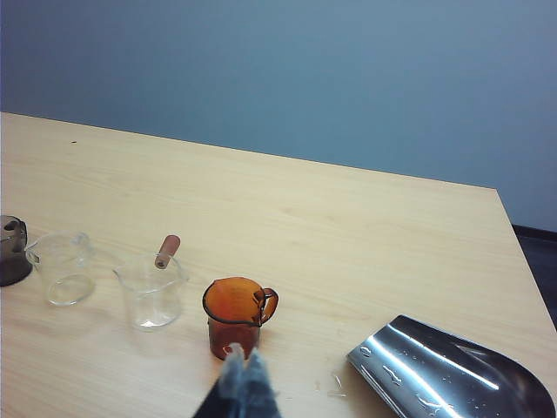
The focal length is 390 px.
Query: Camera distance of the surface at 288,165?
Result: Approx. 2.5ft.
Query: whether the surface at 83,57 is farther from the viewer than the surface at 3,376
Answer yes or no.
Result: Yes.
Query: Range to the surface at 263,109?
Result: Approx. 6.2ft.
Query: Depth estimate for the surface at 170,226, please.
Result: Approx. 1.9ft.
